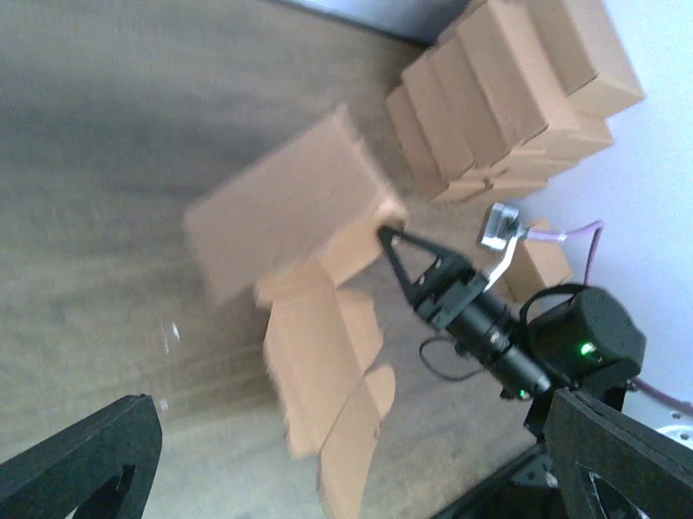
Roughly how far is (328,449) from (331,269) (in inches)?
8.23

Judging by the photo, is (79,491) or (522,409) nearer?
(79,491)

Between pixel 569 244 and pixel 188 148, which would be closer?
pixel 188 148

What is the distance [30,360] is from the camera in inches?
12.50

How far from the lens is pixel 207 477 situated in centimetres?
36.0

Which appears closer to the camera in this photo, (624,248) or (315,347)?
(315,347)

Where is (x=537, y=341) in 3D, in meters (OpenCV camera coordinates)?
(0.155, 0.065, 0.352)

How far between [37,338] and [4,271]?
58 millimetres

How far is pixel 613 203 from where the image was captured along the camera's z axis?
69.5cm

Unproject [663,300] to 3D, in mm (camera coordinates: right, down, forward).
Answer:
(488, 58, 655)

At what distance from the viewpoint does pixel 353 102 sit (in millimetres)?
634

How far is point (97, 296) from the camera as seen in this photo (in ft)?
1.172

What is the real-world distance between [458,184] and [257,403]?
1.362 ft

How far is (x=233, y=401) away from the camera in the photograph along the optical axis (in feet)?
1.291

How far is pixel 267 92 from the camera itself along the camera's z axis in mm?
543

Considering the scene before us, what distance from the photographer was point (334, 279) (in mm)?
429

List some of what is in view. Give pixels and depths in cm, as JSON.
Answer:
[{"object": "box", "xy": [293, 207], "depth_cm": 18.5}]

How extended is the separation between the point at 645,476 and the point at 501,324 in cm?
32.6
